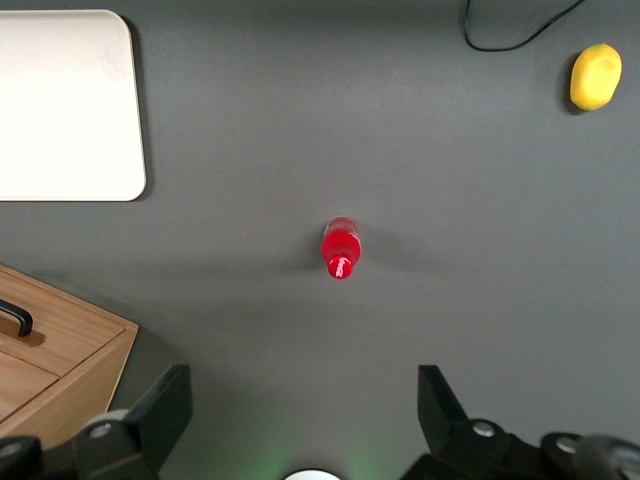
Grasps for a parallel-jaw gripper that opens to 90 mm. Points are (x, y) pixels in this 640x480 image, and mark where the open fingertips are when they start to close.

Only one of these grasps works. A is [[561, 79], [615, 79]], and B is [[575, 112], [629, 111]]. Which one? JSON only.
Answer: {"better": "A", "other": "slips"}

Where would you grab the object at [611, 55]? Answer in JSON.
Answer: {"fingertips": [[585, 45], [597, 110]]}

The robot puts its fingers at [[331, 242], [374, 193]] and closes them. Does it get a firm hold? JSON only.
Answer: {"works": false, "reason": "misses"}

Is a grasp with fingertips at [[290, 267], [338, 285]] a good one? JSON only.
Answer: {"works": false, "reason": "misses"}

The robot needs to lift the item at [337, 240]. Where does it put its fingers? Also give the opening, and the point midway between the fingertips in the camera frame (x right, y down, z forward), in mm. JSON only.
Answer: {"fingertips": [[318, 256], [363, 254]], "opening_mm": 52, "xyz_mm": [19, 17, 446]}

